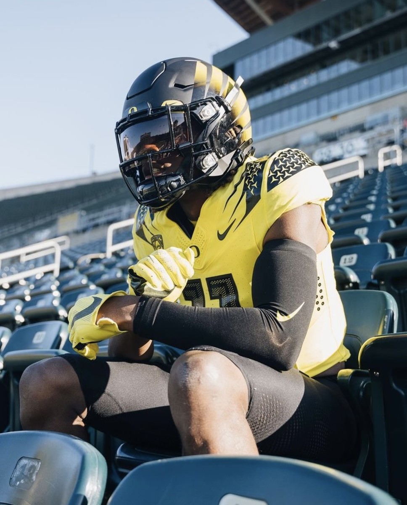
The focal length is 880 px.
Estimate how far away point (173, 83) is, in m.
1.955
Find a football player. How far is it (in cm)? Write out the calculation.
Location: (207, 291)
Edge pixels: (204, 451), (214, 66)
Size in pixels = sqrt((214 - 204)^2 + (451 - 66)^2) = 385 px
Physical size ≈ 77.4 cm
Distance from the camera = focal length * physical size / size in pixels = 880 * 77.4 / 385 = 176.9 cm
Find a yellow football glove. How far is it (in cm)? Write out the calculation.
Location: (162, 273)
Edge pixels: (129, 287), (194, 259)
Size in pixels = sqrt((194 - 129)^2 + (287 - 259)^2) = 71 px
Physical size ≈ 14.0 cm
Distance from the camera = focal length * physical size / size in pixels = 880 * 14.0 / 71 = 173.5 cm
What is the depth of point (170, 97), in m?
1.938
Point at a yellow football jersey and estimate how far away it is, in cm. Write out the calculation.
Location: (244, 243)
Edge pixels: (207, 199), (349, 354)
Size in pixels = sqrt((349 - 207)^2 + (354 - 199)^2) = 210 px
Physical size ≈ 44.2 cm
Distance from the camera = focal length * physical size / size in pixels = 880 * 44.2 / 210 = 185.2 cm
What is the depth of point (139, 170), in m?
1.949
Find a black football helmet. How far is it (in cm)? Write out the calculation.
Location: (181, 130)
Edge pixels: (134, 197), (220, 71)
Size in pixels = sqrt((220 - 134)^2 + (197 - 71)^2) = 153 px
Physical size ≈ 33.5 cm
Distance from the camera = focal length * physical size / size in pixels = 880 * 33.5 / 153 = 192.7 cm
